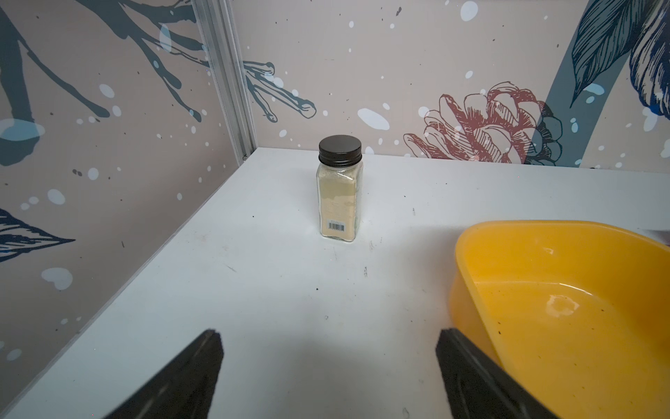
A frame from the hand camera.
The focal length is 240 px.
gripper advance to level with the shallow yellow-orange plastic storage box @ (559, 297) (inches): 3.4
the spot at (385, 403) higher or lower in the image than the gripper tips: lower
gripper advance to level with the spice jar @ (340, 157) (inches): 5.7
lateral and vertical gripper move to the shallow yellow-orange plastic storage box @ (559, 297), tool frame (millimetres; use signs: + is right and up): (+200, -73)
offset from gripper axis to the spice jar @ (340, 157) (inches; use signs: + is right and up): (+0.3, +1.1)
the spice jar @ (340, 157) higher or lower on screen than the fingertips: higher
